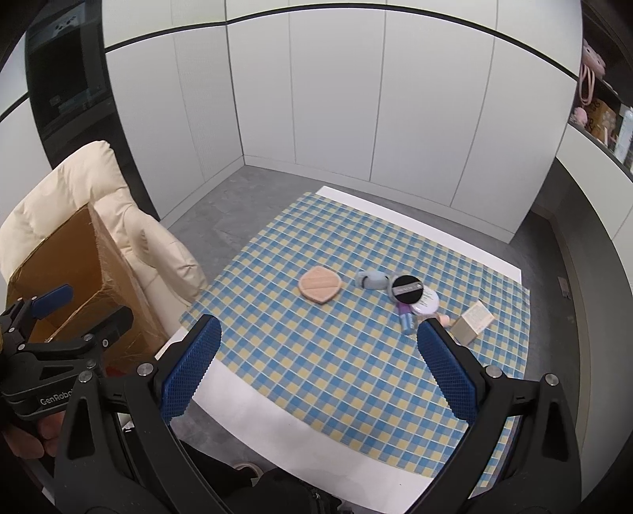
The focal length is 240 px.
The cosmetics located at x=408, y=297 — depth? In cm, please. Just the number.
36.4
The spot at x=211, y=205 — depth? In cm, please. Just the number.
131.4
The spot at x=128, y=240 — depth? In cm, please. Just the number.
50.3
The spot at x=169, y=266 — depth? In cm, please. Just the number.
38.3
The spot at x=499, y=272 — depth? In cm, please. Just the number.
41.9
